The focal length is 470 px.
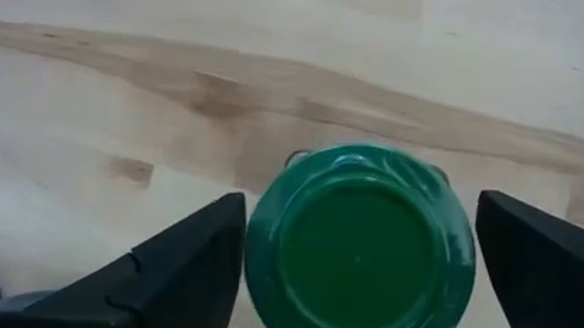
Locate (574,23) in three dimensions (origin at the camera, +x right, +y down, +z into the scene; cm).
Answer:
(12.0, -5.9, 18.6)

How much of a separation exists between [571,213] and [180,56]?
0.179 metres

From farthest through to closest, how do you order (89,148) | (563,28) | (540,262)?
(89,148) → (563,28) → (540,262)

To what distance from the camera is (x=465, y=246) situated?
0.289 feet

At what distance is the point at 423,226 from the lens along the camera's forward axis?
0.086m

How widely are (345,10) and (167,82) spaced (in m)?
0.085

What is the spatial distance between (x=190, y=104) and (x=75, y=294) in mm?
151

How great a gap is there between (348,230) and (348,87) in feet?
0.394

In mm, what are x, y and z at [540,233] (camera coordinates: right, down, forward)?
(44, 12, 79)

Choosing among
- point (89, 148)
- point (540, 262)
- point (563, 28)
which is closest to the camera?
point (540, 262)

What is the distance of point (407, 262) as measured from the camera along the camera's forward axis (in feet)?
0.284

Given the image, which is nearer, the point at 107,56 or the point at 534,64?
the point at 534,64

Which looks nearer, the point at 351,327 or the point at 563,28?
the point at 351,327

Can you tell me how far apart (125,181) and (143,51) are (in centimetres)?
5.8

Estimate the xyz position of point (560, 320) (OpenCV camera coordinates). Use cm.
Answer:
(4.4, 2.6, 7.5)

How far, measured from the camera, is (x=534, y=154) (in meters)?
0.186

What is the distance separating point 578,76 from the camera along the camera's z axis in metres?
0.185

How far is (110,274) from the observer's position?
2.75 inches

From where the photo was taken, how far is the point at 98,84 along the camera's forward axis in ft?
0.703

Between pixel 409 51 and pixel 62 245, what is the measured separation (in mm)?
172

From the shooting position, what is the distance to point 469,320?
188mm

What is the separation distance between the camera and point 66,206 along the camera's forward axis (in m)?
0.214
